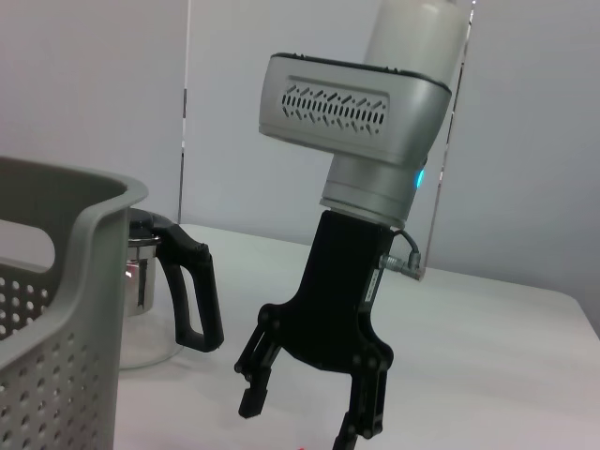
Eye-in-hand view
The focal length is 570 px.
The camera sees the spot at column 427, row 32 at a depth of 29.8 cm.
The distance from the spot at column 483, row 371 to the spot at column 46, row 187 is 43.1 cm.
As the crow flies, the spot at column 352, row 233 to the spot at column 178, row 195 is 61.6 cm.
A straight line from the spot at column 126, row 151 to the spot at column 518, row 257 would be 56.4 cm long.
In the comparison between the spot at column 178, row 195 and the spot at column 46, row 187, the closer to the camera is the spot at column 46, row 187.
From the viewpoint of this photo, the spot at column 483, row 371 is 55.6 cm away.
In camera coordinates, the spot at column 352, row 233 has a depth of 31.3 cm.
